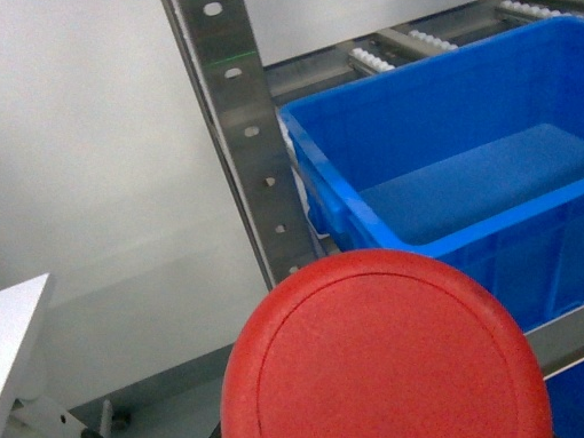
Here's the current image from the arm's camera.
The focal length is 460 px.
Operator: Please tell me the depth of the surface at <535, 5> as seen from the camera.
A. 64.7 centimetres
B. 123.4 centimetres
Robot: B.
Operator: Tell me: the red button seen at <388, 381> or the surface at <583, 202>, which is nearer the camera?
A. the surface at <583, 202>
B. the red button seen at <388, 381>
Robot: B.
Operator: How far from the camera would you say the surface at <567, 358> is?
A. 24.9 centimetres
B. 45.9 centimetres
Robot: B.
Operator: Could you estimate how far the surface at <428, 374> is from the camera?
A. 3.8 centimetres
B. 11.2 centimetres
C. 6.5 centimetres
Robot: C.
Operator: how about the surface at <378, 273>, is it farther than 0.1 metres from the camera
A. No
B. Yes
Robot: A.
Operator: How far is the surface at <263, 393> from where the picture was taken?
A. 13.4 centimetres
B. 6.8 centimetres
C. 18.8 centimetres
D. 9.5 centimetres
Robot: B.
